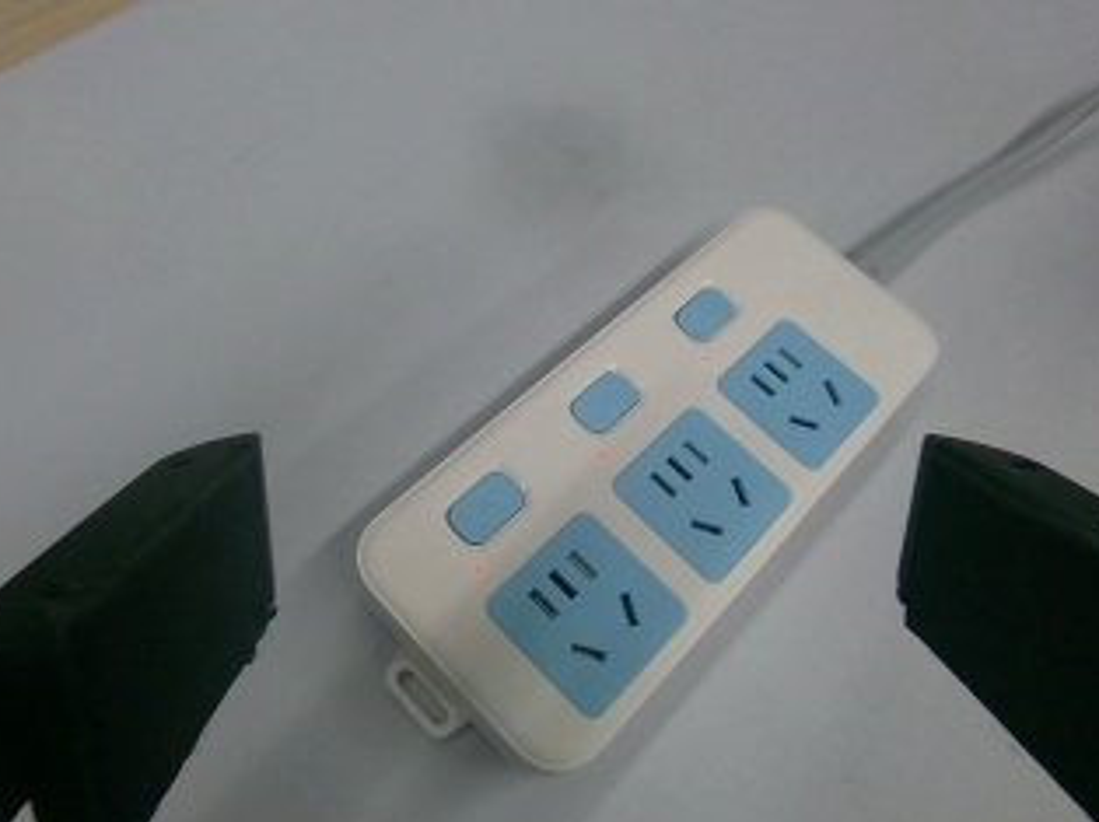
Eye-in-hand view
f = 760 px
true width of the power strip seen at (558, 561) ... 7cm.
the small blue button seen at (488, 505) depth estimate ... 18cm.
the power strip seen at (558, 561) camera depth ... 18cm.
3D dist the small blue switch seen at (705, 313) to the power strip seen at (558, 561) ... 8cm.
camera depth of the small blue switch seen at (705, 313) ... 21cm.
